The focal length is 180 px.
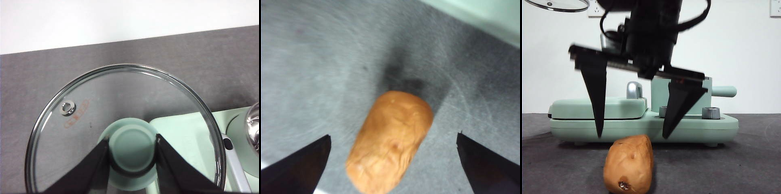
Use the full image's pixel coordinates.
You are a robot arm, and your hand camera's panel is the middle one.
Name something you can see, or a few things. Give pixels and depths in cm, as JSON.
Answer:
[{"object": "potato", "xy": [390, 139], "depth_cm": 12.4}]

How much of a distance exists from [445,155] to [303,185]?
4.93 inches

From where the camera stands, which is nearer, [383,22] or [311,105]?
[383,22]

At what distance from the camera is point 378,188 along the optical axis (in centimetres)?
13.3

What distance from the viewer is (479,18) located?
146 millimetres

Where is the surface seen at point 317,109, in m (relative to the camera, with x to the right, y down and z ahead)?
(-0.075, 0.013, 0.179)

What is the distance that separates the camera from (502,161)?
3.32 inches

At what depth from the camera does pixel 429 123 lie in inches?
5.04

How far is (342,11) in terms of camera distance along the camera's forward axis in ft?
0.518

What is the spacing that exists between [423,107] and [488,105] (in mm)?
68

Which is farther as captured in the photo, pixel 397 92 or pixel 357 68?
pixel 357 68

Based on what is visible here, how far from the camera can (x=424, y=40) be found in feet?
0.508

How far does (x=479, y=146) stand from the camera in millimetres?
101

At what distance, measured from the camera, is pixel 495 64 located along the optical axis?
152mm

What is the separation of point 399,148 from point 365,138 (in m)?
0.025

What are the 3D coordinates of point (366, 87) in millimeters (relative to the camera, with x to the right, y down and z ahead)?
(-25, -8, 169)

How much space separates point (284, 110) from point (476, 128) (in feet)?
0.609

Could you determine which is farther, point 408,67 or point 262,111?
point 262,111
